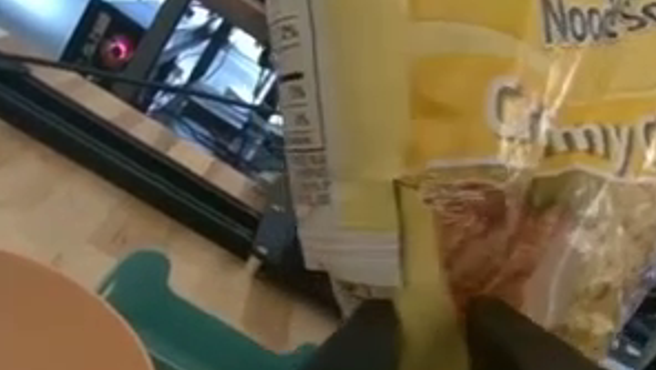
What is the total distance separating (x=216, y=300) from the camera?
1.922 ft

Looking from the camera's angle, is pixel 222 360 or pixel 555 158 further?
pixel 222 360

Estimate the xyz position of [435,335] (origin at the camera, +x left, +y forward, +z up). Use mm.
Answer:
(-16, 103, -22)

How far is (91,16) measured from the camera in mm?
2497

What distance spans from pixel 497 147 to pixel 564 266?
0.075 ft

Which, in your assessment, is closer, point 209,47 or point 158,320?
point 158,320

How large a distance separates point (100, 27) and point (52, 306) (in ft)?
7.437

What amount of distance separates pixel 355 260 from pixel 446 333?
0.056 ft

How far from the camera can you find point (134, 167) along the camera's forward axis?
674mm

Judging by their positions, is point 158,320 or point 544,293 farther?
point 158,320

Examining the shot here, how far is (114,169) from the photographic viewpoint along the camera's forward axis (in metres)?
0.655

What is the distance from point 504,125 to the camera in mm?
106

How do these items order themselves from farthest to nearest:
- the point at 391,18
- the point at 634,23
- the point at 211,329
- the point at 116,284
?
the point at 211,329 > the point at 116,284 > the point at 634,23 > the point at 391,18

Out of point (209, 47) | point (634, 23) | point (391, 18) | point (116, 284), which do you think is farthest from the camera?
point (209, 47)

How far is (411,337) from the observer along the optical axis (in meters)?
0.103

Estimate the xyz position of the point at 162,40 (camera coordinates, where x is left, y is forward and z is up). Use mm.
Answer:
(427, 1916, 374)

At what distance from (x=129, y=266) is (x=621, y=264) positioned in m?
0.379

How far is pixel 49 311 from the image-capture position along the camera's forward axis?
0.372 meters

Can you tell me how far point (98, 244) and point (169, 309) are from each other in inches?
4.42

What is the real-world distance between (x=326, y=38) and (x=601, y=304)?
63 mm

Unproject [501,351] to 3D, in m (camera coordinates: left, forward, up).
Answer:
(-0.021, 0.084, -0.020)

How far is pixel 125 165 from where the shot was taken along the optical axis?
0.665 meters

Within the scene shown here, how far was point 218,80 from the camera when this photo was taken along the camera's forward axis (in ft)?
10.071
